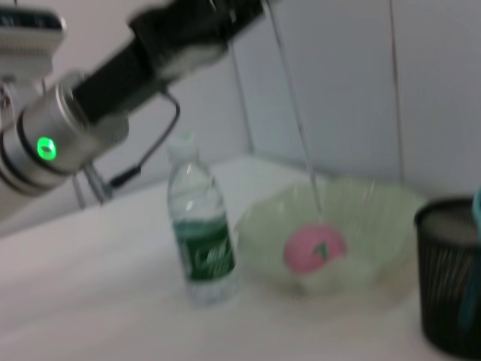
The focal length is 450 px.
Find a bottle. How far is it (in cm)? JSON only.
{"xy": [198, 241], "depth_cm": 46.6}
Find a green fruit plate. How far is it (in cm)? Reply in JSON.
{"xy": [375, 219], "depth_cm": 56.4}
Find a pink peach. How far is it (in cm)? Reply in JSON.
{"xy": [315, 251], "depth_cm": 46.6}
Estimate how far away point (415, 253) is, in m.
0.502
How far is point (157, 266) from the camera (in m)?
0.601
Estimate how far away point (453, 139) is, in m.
0.561
